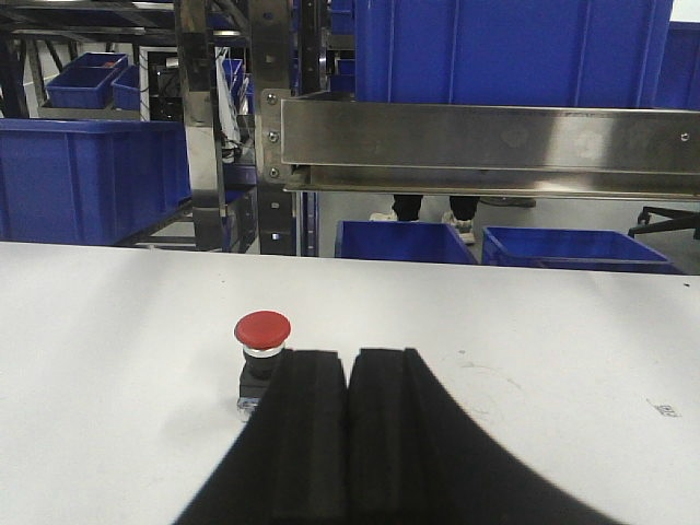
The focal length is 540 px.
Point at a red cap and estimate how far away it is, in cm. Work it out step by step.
Pixel: (260, 330)
Edge pixels: (234, 330), (290, 330)
Span in the image = 290 - 234 = 56 px
Real span ~ 3.7 cm
Depth = focal length * real span / span in the image = 540 * 3.7 / 56 = 35.7 cm
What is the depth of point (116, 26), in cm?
115.1
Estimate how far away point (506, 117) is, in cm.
58.6
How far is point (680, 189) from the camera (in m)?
0.61
